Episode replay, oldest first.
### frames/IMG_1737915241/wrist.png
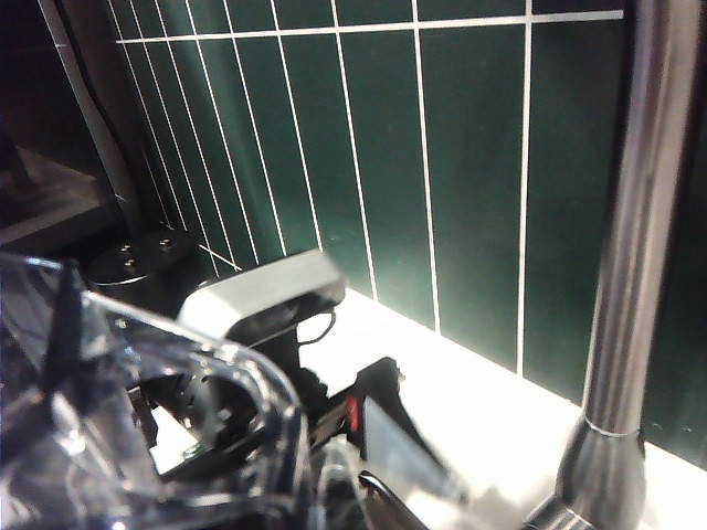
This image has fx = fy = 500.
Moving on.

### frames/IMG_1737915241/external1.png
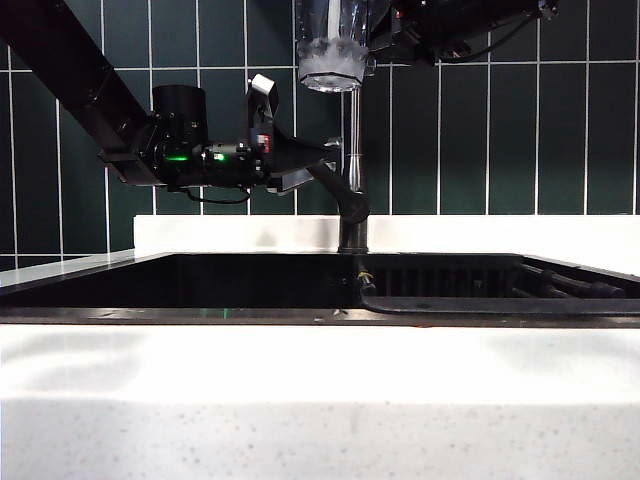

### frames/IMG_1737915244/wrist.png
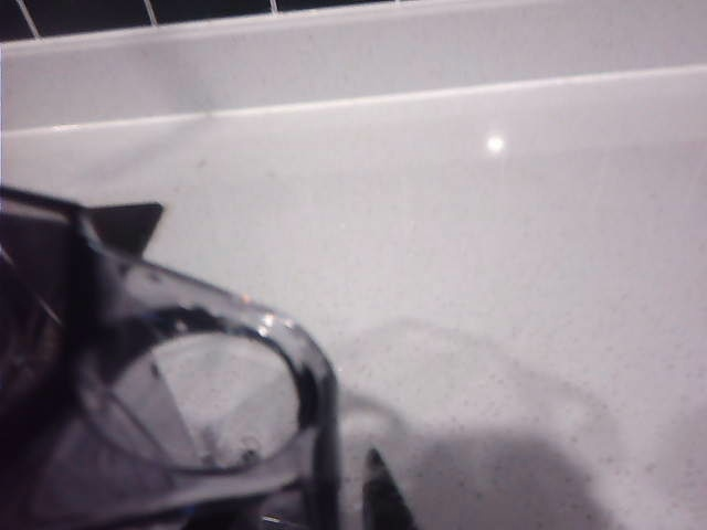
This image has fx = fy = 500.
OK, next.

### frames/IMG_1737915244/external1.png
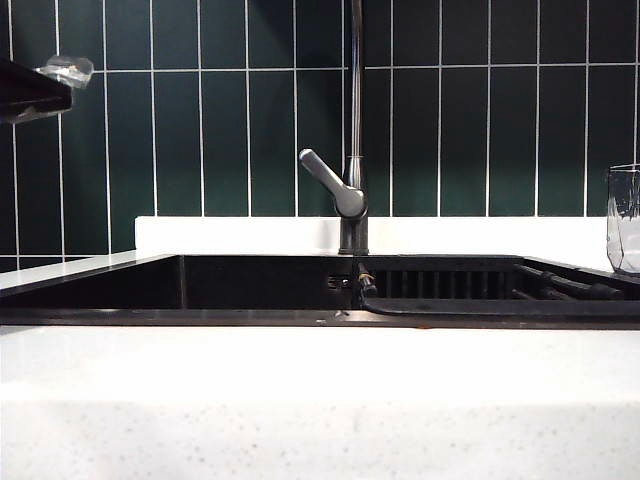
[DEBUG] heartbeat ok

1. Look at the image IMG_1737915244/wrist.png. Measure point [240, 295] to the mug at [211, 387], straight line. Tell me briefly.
Going straight from point [240, 295] to the mug at [211, 387] covers 4.5 cm.
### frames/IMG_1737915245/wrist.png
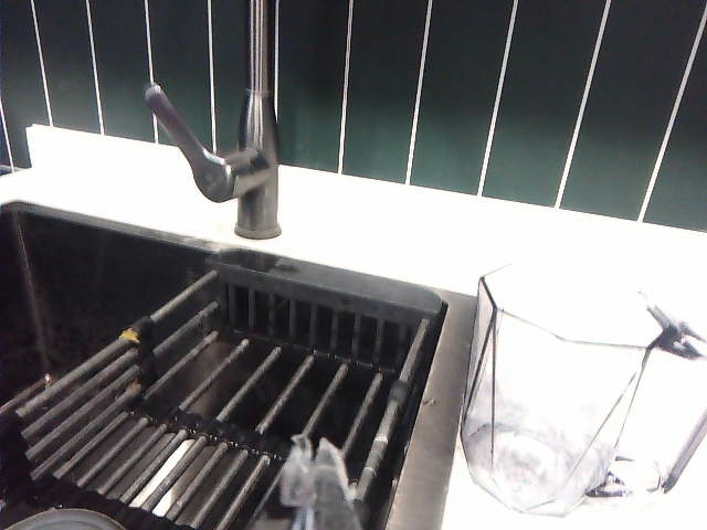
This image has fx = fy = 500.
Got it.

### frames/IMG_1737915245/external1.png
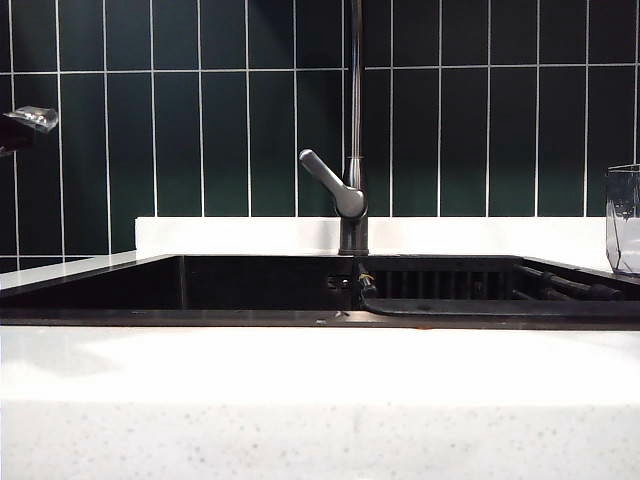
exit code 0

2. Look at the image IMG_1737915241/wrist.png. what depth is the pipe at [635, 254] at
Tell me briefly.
Measured from the camera, the pipe at [635, 254] is 17.5 cm away.
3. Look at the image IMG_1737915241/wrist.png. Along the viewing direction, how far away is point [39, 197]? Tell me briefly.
Seen from the camera, point [39, 197] lies at a depth of 85.5 cm.
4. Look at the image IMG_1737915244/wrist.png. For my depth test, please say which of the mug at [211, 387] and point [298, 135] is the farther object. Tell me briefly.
Of the mug at [211, 387] and point [298, 135], the one sitting further away is point [298, 135].
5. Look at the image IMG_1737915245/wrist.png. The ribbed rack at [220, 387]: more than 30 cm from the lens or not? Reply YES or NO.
YES
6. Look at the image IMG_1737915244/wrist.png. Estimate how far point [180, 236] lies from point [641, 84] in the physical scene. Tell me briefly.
The segment joining point [641, 84] and point [180, 236] has a length of 30.0 cm.
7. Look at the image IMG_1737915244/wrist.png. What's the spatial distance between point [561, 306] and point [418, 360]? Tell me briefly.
From point [561, 306] to point [418, 360] it is 5.9 cm.
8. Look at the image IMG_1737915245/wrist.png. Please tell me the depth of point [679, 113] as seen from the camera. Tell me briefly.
Measured from the camera, point [679, 113] is 44.8 cm away.
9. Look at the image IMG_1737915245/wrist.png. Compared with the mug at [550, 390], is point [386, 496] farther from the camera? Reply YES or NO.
YES
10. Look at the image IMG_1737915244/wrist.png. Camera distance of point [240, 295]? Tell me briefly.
Looking through the camera, point [240, 295] is about 20.9 cm away.
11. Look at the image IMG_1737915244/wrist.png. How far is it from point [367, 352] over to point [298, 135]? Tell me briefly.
The straight-line distance between point [367, 352] and point [298, 135] is 18.4 cm.
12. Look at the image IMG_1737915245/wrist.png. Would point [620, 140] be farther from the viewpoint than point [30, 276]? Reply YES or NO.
NO
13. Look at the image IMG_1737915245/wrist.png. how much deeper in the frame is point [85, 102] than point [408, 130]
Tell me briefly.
With point [408, 130] set to zero depth, point [85, 102] sits at 10.0 cm.
